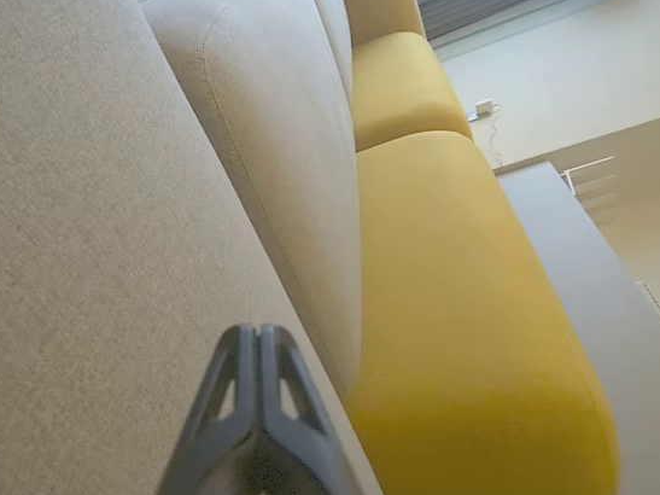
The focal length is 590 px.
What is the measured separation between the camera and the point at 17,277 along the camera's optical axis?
195 millimetres

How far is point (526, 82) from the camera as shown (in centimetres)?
262.6

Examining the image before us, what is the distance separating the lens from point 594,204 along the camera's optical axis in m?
2.10

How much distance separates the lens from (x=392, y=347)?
1013 millimetres

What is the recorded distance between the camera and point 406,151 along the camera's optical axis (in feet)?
5.58

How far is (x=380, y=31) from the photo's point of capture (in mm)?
2830

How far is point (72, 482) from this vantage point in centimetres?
19.3

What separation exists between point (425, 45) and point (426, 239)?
1.62 metres

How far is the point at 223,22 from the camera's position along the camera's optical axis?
743mm

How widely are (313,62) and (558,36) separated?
2.14m

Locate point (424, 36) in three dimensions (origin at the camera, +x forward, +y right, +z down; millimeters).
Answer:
(2798, 414, -945)

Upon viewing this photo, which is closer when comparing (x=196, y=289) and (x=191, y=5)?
(x=196, y=289)

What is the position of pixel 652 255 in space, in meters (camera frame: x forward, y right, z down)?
(1.835, 0.932, 0.027)

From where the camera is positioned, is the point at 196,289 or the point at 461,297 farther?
the point at 461,297

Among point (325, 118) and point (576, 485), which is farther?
point (325, 118)

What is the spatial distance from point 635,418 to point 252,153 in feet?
2.87

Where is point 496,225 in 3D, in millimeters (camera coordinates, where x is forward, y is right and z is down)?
(1288, 343, -44)

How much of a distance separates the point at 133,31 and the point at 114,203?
0.509 ft

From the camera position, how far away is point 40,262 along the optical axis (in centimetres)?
20.8

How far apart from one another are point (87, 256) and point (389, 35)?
2795 mm

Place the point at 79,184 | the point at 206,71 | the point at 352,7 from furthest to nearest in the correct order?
the point at 352,7 > the point at 206,71 > the point at 79,184

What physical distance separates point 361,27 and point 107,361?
281.1 centimetres

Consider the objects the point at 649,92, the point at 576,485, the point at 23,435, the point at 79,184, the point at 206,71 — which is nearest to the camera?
the point at 23,435
